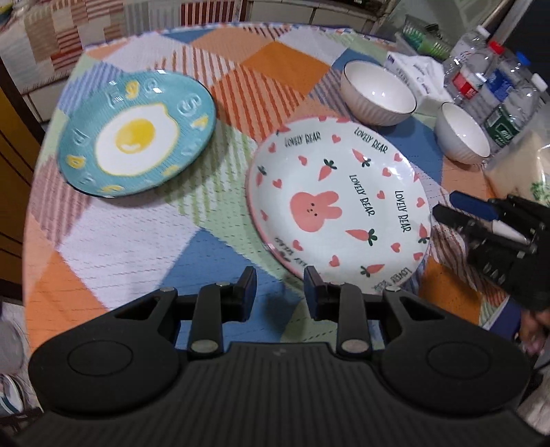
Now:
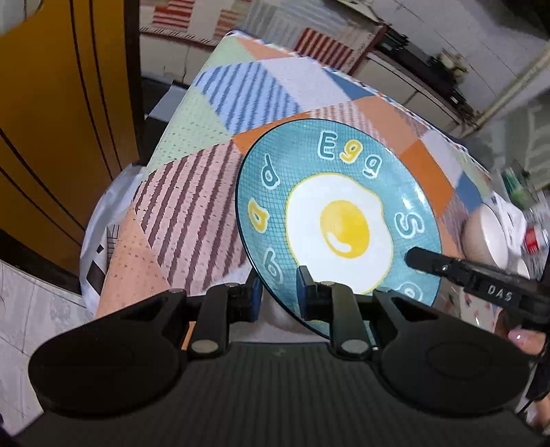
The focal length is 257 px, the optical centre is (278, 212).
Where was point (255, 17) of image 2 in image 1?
[135, 19]
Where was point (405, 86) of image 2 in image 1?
[298, 9]
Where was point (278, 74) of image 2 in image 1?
[117, 60]
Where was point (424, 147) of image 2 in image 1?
[283, 45]
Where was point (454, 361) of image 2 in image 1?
on the gripper
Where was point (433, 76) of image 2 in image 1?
out of view
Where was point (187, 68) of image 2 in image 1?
hidden
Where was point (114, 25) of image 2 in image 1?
out of view
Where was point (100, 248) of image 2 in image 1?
hidden
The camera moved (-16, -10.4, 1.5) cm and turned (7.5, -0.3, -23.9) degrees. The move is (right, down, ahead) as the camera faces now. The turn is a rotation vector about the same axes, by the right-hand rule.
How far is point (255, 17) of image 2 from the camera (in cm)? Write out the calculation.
Same point in image 1: (135, 19)
Lens distortion: too large to triangulate
Depth ~ 87.1 cm
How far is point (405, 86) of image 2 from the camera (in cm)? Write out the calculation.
Same point in image 1: (298, 9)
Lens distortion: too large to triangulate
Depth ~ 108.0 cm
